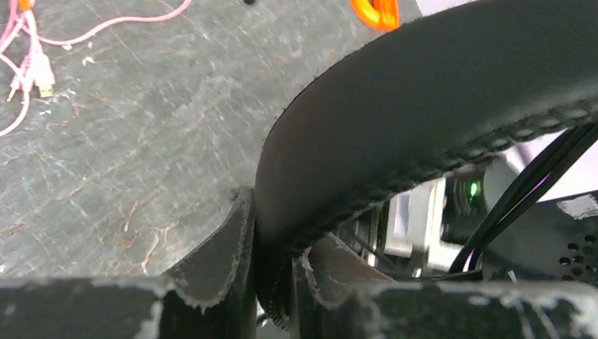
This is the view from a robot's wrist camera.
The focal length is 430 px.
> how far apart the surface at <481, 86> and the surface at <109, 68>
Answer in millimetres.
around 459 millimetres
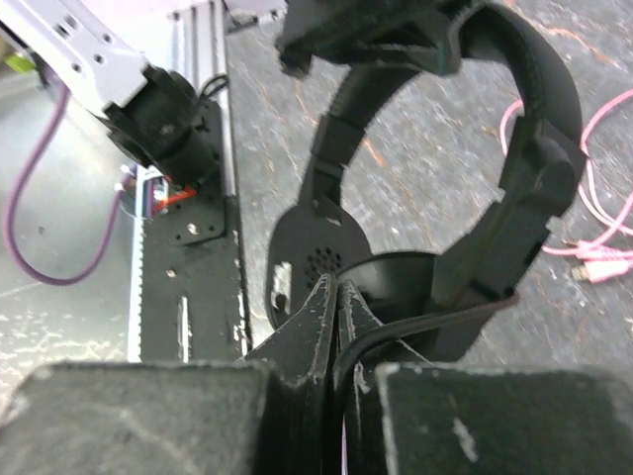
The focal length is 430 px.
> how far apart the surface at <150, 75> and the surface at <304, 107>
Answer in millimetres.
around 198 millimetres
